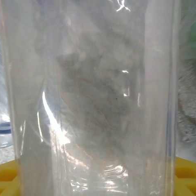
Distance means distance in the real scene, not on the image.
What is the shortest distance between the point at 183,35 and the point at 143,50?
35 millimetres

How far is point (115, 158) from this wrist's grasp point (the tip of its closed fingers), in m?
0.059

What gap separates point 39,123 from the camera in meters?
0.140

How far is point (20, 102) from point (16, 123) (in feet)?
0.064

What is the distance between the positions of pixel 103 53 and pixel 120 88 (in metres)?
0.034

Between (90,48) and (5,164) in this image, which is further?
(90,48)

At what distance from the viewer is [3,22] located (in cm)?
13.2

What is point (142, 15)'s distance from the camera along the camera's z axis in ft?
0.431

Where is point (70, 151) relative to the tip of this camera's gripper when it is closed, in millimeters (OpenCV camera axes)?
(-23, 13, 50)

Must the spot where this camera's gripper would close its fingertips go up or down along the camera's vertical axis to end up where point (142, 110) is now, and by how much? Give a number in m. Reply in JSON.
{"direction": "up", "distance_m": 0.024}

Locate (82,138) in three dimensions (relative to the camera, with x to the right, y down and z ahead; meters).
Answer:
(-0.014, 0.037, 0.144)

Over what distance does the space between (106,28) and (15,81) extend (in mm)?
91

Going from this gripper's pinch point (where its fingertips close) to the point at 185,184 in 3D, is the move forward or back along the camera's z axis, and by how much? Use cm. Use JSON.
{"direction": "back", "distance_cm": 3.5}

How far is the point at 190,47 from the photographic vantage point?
0.440 ft

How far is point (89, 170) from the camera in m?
0.145

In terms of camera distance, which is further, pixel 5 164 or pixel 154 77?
pixel 154 77

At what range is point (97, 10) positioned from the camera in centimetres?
13.1

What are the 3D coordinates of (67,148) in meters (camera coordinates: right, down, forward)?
(-0.027, 0.046, 0.143)

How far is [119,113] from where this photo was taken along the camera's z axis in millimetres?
143

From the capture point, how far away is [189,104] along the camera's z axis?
13.9cm

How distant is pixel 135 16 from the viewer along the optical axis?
132 millimetres

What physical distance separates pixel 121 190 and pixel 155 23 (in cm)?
15.0

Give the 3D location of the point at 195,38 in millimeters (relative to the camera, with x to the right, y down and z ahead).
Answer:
(81, -49, 133)

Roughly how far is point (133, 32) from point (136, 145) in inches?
3.89
